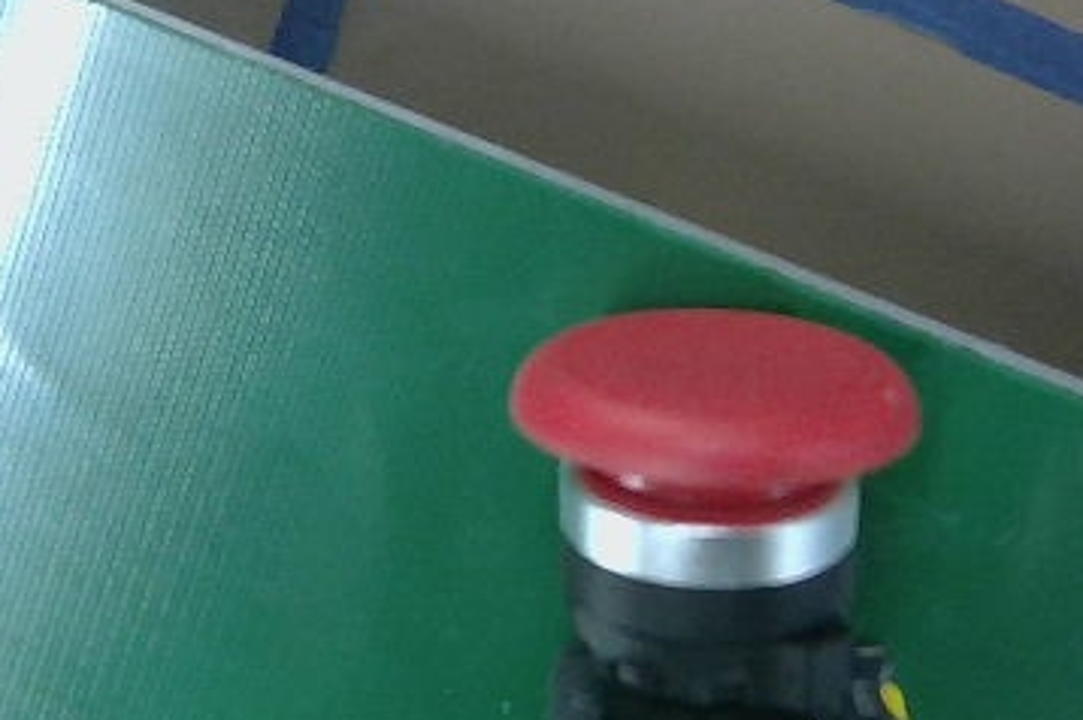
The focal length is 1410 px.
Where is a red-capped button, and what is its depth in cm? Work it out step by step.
Position in the image: (727, 412)
Edge pixels: (512, 414), (918, 414)
Span in the image = 918 - 512 = 406 px
Actual span ≈ 4.1 cm
Depth = focal length × actual span / span in the image = 1410 × 4.1 / 406 = 14.2 cm
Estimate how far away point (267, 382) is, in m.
0.160
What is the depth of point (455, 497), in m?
0.162
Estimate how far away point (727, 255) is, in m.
0.157
